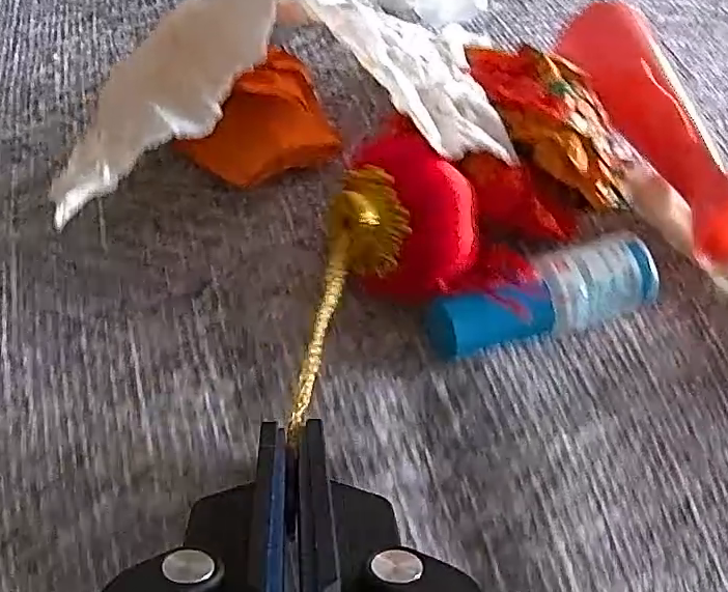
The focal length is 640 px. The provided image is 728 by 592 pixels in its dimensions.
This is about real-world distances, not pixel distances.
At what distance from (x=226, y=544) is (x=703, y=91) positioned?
0.787ft

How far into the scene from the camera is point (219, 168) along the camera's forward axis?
0.516 feet

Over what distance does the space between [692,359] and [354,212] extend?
0.097 meters

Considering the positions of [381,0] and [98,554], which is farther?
[381,0]

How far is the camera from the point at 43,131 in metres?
0.173

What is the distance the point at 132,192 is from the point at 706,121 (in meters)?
0.203

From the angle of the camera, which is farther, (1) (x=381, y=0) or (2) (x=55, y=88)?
(1) (x=381, y=0)

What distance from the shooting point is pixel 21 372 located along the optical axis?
0.427ft

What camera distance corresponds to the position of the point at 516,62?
0.505ft

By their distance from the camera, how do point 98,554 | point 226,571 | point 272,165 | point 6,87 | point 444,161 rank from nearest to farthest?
point 226,571 < point 98,554 < point 444,161 < point 272,165 < point 6,87

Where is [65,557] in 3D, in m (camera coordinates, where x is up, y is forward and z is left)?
(-0.053, 0.110, 0.058)

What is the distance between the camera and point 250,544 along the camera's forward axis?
84 millimetres

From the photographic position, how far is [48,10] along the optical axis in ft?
0.692

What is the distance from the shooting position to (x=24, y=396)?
12.7cm

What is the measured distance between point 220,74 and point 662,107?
115 mm

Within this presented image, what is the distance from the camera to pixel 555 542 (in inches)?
4.80

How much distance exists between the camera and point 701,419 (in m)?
0.143

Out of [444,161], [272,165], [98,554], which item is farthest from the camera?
[272,165]

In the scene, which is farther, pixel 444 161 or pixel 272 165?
pixel 272 165

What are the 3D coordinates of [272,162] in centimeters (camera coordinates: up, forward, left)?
(3.4, 15.8, 2.3)

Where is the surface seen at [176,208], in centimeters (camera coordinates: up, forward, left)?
(2.3, 16.0, 4.8)

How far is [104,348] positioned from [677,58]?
0.243m

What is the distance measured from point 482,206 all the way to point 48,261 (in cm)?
10.7
